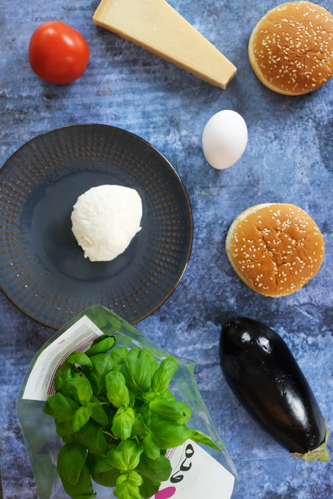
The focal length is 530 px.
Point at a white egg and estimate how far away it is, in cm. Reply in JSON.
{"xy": [224, 139], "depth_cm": 50.2}
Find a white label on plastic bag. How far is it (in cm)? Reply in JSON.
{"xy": [58, 356], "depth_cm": 42.5}
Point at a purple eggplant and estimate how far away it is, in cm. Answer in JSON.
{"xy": [273, 387], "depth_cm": 50.4}
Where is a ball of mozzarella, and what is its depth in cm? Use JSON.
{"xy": [106, 220], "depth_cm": 48.9}
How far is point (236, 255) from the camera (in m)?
0.52
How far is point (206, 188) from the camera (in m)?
0.55
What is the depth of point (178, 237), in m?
0.52
